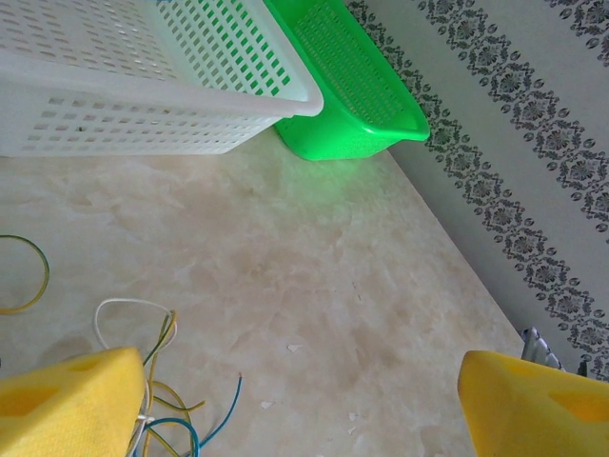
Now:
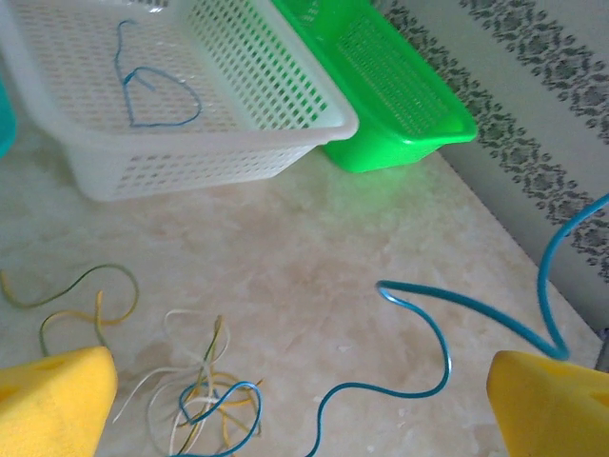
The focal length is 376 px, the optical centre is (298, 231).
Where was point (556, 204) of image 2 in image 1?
[492, 211]
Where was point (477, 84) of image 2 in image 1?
[428, 88]
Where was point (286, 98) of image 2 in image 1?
[245, 67]
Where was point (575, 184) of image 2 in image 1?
[510, 193]
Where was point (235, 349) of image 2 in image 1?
[171, 347]
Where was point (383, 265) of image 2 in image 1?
[336, 259]
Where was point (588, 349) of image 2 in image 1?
[514, 349]
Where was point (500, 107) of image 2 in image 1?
[448, 112]
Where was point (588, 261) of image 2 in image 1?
[516, 266]
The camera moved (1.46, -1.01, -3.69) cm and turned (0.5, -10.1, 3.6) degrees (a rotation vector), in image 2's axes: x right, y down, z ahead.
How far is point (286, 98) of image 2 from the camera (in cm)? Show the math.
In image 1: (245, 67)
Lens distortion: small
Corrected for the turn = (245, 67) rotated by (-0.5, 10.1, -3.6) degrees = (302, 74)
Disparity in y = 74 - 98 = -24 px
Pixels from centre = 74 - 231 = -157 px
Depth = (focal length * move down - pixels from centre * move ahead) / disparity = (376 * (-1.01) - (-157) * (-3.69)) / (-24) = (-379.76 - 579.33) / (-24) = -959.09 / (-24) = 40.0 cm
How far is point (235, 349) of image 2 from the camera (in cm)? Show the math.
In image 1: (171, 347)
Lens distortion: small
Corrected for the turn = (171, 347) rotated by (-0.5, 10.1, -3.6) degrees = (248, 351)
Disparity in x = 248 - 235 = 13 px
Pixels from centre = 248 - 298 = -50 px
Depth = (focal length * move right - pixels from centre * move ahead) / disparity = (376 * 1.46 - (-50) * (-3.69)) / 13 = (548.96 - 184.5) / 13 = 364.46 / 13 = 28.0 cm
